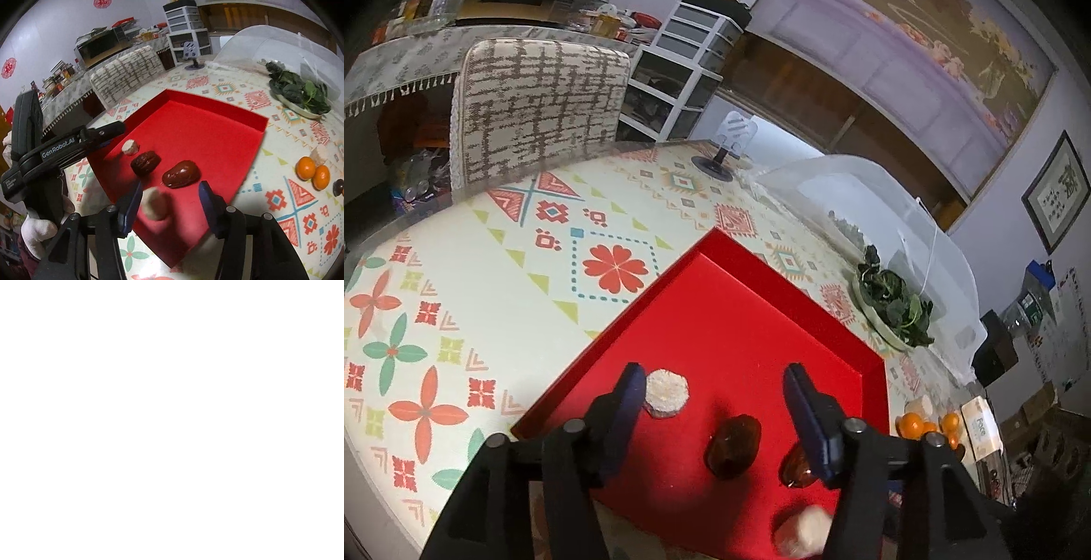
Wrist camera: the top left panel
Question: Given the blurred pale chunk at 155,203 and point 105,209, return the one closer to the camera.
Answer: Point 105,209

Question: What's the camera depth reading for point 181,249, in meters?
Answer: About 0.119 metres

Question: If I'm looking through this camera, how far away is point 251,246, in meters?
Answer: About 0.099 metres

